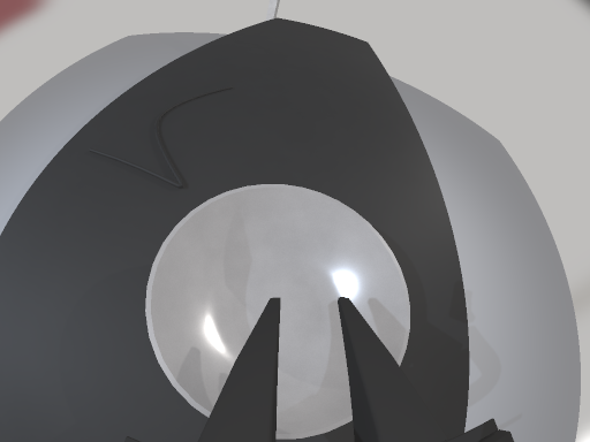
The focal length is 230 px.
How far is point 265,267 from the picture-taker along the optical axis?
16.4cm

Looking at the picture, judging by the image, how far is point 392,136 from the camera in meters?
0.327

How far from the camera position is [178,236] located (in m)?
0.120

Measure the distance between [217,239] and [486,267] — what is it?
6.611 feet

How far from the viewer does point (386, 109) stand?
387 millimetres

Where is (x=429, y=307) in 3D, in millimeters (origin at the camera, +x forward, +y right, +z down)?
(176, 121, 79)

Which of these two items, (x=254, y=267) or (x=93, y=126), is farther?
(x=93, y=126)

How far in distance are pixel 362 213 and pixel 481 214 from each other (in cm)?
228.6

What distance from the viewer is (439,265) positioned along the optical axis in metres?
0.205

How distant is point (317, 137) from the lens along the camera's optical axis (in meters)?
0.275

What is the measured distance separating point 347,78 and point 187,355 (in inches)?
21.47

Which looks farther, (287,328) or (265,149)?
(265,149)

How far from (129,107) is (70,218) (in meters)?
0.191

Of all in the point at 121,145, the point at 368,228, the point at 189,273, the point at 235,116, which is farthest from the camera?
the point at 235,116

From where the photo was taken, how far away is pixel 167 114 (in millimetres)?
248

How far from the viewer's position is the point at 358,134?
0.304 meters

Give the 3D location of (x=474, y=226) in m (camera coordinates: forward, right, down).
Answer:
(1.596, 1.551, 0.045)

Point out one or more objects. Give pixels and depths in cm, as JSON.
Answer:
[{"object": "bowl", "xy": [257, 265], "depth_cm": 16.3}]
